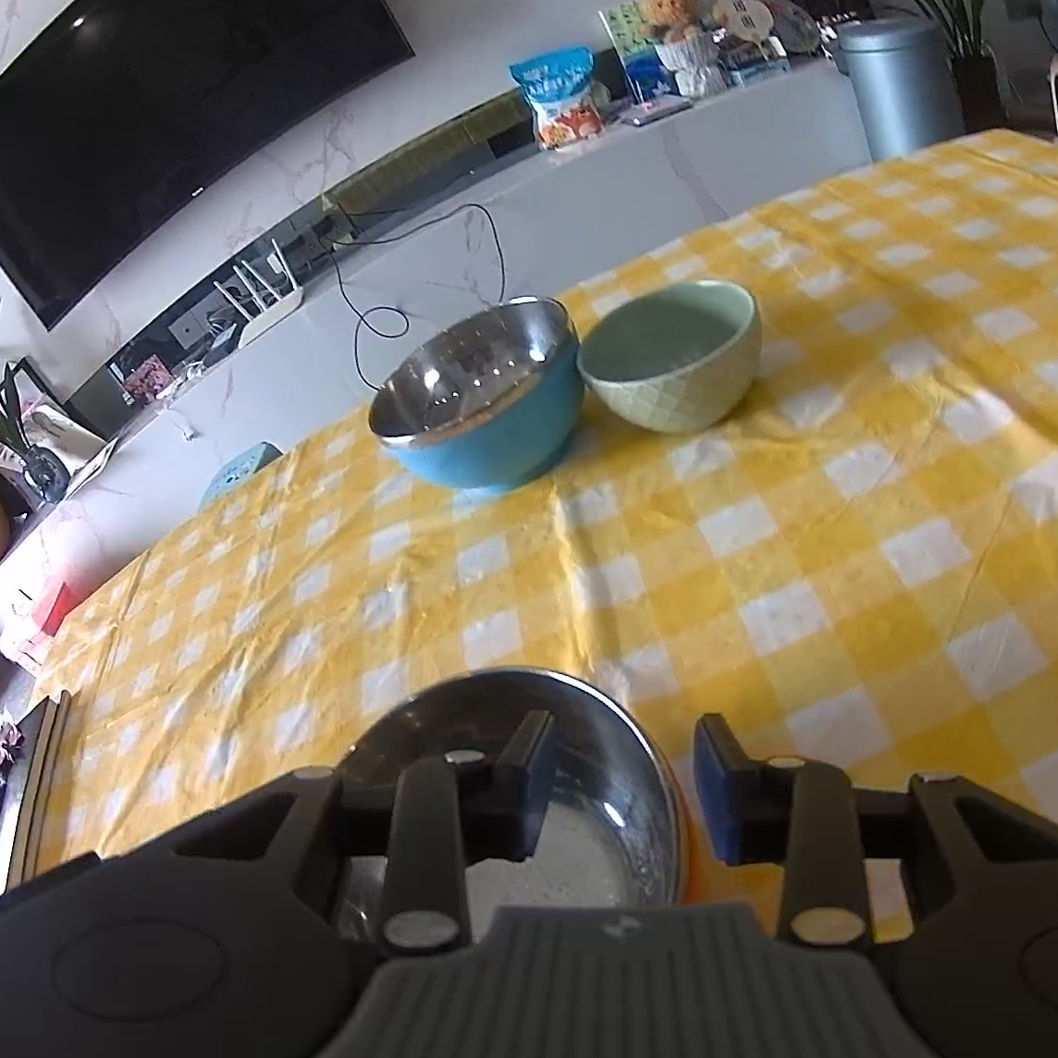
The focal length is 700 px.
Q: Set the gripper width for the blue bowl @ column 500, row 360: how wide is it?
(A) 50 mm (B) 100 mm
A: B
Q: To pick up the green bowl @ column 665, row 339, how wide is it across?
(A) 179 mm (B) 83 mm
A: B
Q: distance camera the blue bowl @ column 500, row 360
(A) 700 mm (B) 378 mm (C) 1297 mm
A: B
Q: Determine the distance from the blue bowl @ column 500, row 360 to the green bowl @ column 665, row 339.
(A) 94 mm (B) 58 mm
A: A
